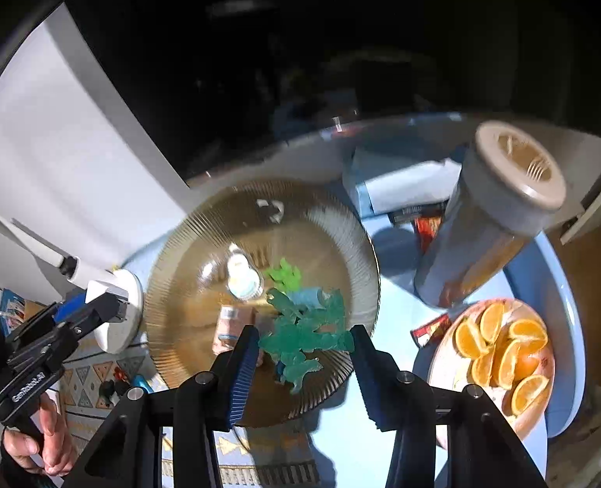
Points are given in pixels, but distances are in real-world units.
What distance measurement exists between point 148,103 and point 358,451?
355mm

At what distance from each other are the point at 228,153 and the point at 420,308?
0.817 ft

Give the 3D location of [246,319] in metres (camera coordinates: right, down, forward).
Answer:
(-0.059, 0.081, 0.246)

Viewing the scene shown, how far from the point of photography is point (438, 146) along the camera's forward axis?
274 millimetres

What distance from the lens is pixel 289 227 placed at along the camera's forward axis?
12.38 inches

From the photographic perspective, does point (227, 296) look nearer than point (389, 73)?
No

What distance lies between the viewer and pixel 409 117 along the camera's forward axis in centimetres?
16.2

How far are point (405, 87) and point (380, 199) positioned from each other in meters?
0.15

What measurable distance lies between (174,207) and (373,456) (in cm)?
41.8

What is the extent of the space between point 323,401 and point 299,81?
22.9 cm

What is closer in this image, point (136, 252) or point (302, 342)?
point (302, 342)

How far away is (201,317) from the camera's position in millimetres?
287

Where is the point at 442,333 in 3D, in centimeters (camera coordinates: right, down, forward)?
(15.5, 9.3, 21.4)

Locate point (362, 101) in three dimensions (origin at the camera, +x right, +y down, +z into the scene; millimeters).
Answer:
(43, -104, 148)

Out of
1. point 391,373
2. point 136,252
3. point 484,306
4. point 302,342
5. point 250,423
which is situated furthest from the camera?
point 136,252

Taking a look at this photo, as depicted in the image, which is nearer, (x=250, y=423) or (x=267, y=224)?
(x=250, y=423)

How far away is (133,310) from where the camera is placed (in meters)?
0.31

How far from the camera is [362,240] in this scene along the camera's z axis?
0.23 m

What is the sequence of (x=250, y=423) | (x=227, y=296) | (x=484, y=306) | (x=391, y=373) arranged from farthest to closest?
(x=227, y=296), (x=484, y=306), (x=250, y=423), (x=391, y=373)

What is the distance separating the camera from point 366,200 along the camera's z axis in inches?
11.03

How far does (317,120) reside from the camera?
0.515ft

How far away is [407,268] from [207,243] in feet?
0.86

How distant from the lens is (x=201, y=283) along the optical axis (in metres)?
0.31
